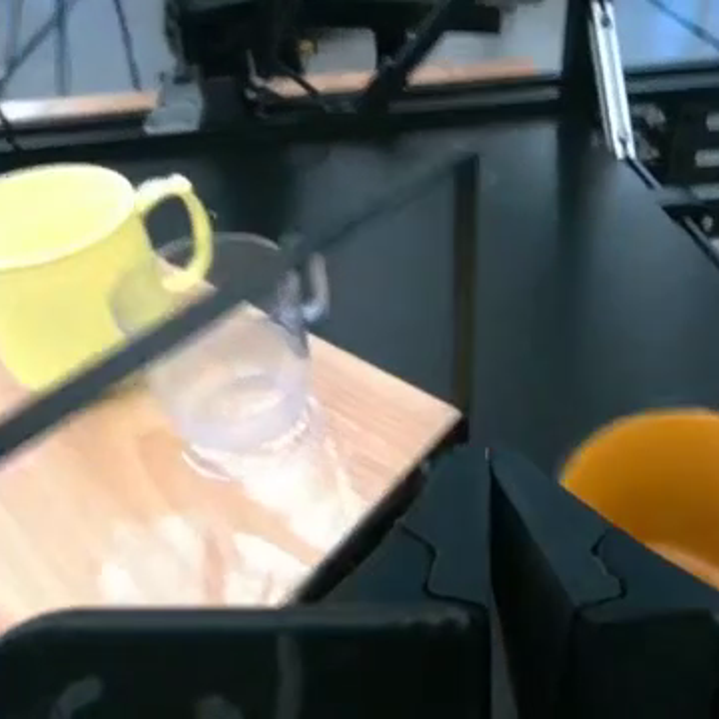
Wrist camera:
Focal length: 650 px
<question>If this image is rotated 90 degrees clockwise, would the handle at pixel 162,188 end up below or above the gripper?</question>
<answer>above</answer>
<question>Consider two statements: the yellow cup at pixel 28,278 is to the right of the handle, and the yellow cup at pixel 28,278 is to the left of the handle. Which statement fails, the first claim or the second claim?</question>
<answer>the first claim</answer>
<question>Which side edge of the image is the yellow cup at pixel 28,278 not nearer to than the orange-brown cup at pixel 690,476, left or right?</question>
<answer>right</answer>
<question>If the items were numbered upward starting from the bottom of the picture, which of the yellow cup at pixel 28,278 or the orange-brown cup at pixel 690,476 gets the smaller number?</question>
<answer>the orange-brown cup</answer>
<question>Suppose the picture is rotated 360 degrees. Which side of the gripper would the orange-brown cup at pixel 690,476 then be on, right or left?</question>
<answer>right</answer>
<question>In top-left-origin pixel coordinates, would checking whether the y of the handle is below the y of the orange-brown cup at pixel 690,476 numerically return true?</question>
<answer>yes</answer>
